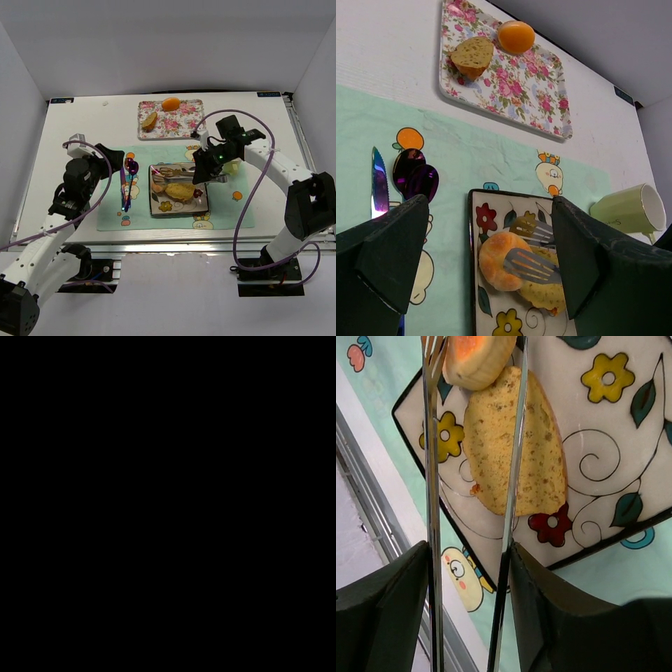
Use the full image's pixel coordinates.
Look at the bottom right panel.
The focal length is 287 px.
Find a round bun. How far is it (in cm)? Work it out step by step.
Location: (477, 358)
Edge pixels: (443, 363), (506, 363)
Size in the image = 506 - 443 = 63 px
True size ≈ 4.5 cm
Depth = focal length * true size / size in the image = 287 * 4.5 / 63 = 20.5 cm
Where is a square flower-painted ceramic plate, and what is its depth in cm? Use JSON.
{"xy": [627, 431], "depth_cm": 19.9}
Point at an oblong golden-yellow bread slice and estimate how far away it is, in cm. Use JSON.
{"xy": [493, 444], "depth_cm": 22.5}
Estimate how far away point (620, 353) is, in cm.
18.9
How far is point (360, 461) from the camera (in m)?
0.353
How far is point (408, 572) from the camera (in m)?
0.104
